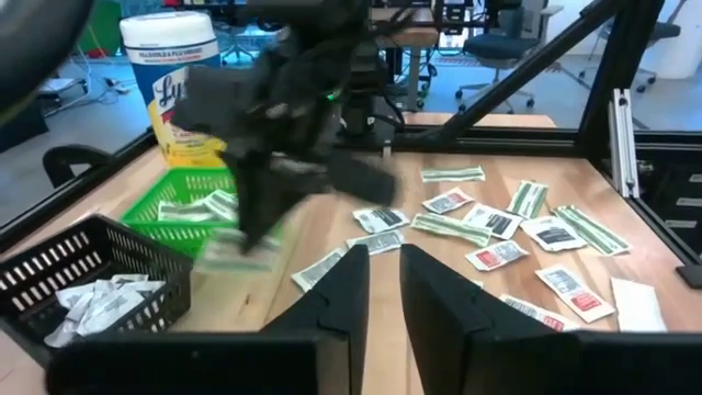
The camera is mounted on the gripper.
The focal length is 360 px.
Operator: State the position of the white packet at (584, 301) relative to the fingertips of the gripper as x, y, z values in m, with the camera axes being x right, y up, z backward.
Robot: [0.198, -0.071, -0.208]
